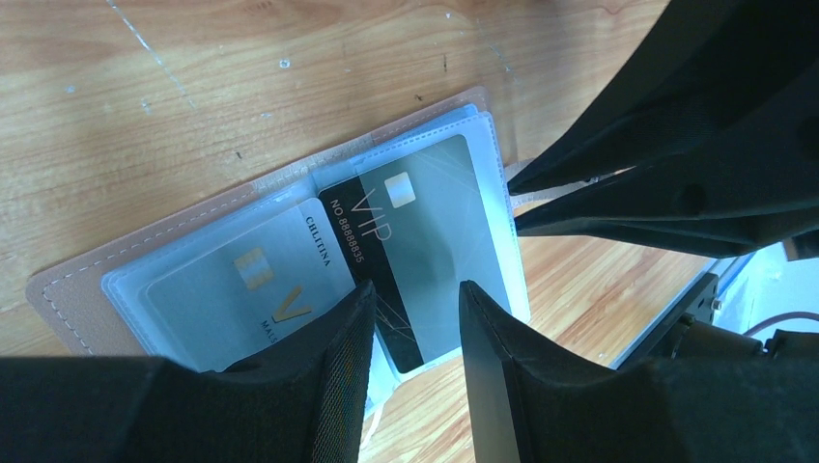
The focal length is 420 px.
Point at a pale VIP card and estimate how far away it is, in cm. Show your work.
Pixel: (251, 291)
Edge pixels: (173, 334), (338, 245)
Size in the image = sqrt((338 - 173)**2 + (334 - 245)**2) = 187 px
Real size ~ 5.4 cm
Distance = focal length * real size / size in the image = 420 * 5.4 / 187 = 12.1 cm
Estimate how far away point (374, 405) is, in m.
0.166
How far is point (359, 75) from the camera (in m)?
0.140
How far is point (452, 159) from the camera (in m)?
0.154
